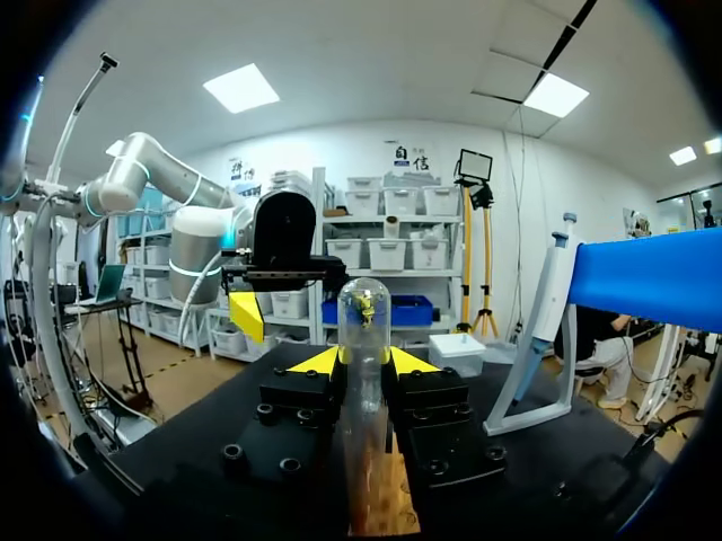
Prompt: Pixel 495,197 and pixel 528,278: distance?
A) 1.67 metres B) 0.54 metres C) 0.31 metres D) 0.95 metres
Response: D)

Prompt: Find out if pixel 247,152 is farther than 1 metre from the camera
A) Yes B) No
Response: A)

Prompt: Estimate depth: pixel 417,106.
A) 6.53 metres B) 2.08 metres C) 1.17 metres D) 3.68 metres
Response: B)

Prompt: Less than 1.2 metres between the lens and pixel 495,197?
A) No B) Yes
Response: A)

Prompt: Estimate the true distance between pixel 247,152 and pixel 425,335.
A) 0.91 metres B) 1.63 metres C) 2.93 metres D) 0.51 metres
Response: C)

